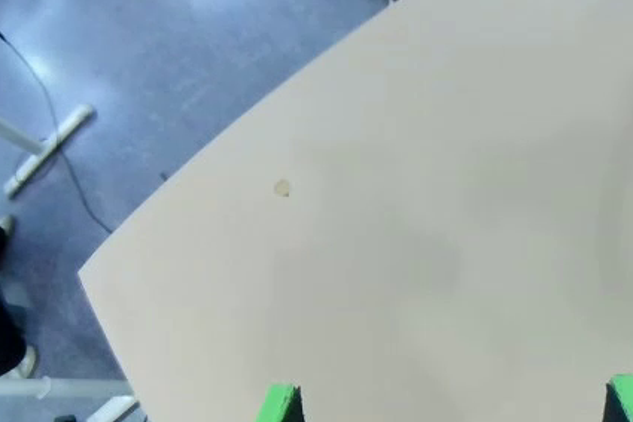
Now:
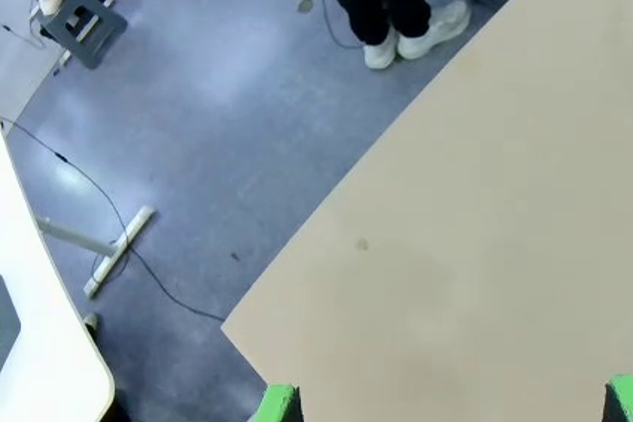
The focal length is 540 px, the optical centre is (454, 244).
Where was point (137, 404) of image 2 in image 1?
[35, 327]
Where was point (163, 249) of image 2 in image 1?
[92, 156]
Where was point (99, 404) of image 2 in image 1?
out of view
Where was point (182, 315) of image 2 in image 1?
[97, 233]
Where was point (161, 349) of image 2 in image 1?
[69, 268]
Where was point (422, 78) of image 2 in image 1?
hidden
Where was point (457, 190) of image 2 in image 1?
[438, 132]
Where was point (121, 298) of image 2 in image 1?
[39, 204]
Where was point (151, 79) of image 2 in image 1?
out of view
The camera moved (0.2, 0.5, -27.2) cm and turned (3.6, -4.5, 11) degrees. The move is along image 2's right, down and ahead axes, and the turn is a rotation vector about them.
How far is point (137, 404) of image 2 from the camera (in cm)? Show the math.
Match in image 1: (35, 327)
Lens distortion: too large to triangulate
Estimated depth ≈ 181.2 cm
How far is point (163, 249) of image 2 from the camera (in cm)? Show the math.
Match in image 1: (92, 156)
Lens distortion: too large to triangulate
Estimated depth ≈ 195.2 cm
